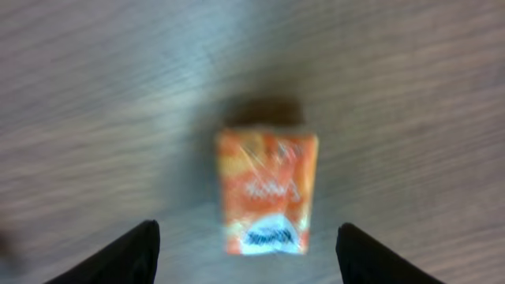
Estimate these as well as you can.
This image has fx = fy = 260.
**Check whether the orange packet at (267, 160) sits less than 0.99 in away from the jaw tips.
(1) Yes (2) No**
2

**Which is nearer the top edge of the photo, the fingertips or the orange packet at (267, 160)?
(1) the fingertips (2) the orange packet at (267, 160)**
2

